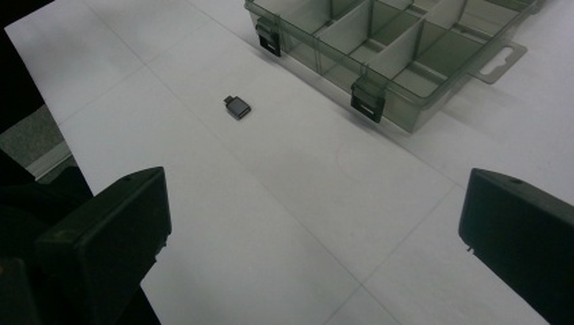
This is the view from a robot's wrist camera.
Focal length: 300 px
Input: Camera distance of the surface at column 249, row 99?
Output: Around 266 mm
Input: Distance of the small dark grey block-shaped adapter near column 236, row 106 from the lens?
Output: Around 256 mm
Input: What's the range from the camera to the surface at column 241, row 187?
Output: Around 225 mm
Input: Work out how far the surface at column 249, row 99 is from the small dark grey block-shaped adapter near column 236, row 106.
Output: Around 17 mm
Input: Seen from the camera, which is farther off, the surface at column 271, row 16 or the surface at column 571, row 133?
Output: The surface at column 271, row 16
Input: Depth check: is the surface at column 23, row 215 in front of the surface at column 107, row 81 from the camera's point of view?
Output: Yes
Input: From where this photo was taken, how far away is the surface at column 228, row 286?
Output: Around 191 mm
